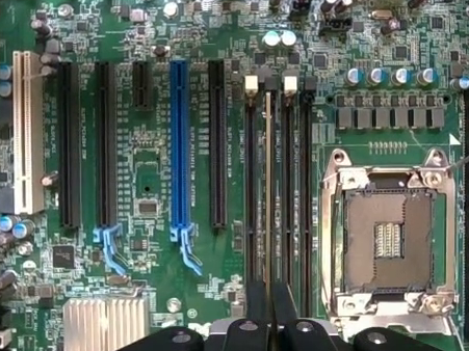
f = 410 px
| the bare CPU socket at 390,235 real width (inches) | 2 |
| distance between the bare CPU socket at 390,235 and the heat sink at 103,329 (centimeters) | 17 |
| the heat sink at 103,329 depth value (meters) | 0.22 |
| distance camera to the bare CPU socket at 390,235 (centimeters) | 23 |
